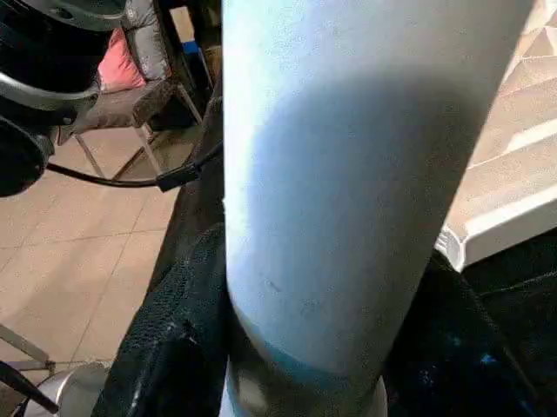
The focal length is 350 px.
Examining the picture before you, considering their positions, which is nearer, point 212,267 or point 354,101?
point 354,101

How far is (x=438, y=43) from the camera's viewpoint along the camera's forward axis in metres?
0.042

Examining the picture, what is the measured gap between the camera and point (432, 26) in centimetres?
4.1

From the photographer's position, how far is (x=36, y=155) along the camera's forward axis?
22.2 centimetres

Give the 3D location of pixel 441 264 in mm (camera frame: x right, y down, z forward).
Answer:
(36, 12, 76)

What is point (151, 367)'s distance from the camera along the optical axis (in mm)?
56

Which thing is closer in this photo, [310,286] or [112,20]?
[310,286]

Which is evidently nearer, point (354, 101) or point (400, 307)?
point (354, 101)

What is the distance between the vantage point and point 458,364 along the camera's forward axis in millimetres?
61

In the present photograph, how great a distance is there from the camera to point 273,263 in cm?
6.1

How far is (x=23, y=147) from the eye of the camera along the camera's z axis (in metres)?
0.215

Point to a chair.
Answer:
(113, 95)

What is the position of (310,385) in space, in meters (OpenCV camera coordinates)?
(0.007, 0.036, 0.071)

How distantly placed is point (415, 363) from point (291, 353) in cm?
2.5

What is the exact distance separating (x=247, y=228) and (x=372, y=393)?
50 millimetres

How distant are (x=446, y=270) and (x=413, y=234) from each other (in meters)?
0.024

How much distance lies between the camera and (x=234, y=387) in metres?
0.080
